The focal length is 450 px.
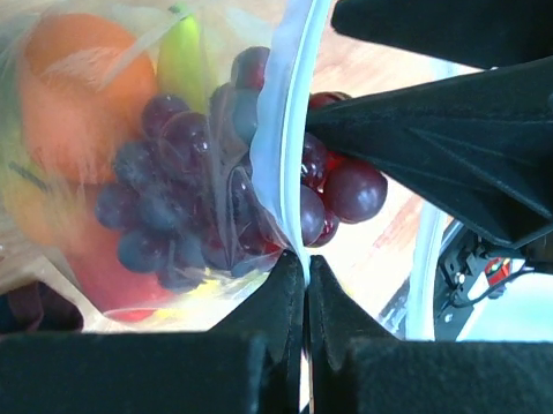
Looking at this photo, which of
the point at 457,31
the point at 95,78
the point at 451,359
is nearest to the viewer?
the point at 451,359

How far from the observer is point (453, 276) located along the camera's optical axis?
1.821 feet

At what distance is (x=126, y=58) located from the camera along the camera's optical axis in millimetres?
213

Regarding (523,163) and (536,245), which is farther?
(536,245)

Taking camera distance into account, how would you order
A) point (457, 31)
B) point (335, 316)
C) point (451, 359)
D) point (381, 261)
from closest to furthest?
1. point (451, 359)
2. point (335, 316)
3. point (457, 31)
4. point (381, 261)

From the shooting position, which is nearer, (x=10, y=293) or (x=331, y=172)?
(x=331, y=172)

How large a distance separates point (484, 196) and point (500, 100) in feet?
0.156

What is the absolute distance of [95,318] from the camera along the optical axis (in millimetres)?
321

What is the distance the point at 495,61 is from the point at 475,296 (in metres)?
0.496

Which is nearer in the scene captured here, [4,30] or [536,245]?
[4,30]

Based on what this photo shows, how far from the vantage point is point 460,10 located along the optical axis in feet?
0.488

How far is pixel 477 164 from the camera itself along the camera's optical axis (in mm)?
123

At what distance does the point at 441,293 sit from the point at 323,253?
0.202 metres

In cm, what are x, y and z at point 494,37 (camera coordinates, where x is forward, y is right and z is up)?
(15.6, 7.9, 6.1)

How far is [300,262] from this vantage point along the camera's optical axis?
12.6 centimetres

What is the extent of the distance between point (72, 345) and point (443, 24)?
0.161 metres

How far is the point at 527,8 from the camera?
0.468 feet

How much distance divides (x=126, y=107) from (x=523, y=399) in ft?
0.682

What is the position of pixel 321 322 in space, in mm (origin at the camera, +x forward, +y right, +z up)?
(86, 9, -22)

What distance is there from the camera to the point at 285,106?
0.118 m

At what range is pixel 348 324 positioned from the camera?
85 mm

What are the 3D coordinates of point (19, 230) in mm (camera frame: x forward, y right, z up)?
(293, -162, -14)

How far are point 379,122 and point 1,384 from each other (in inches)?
4.33
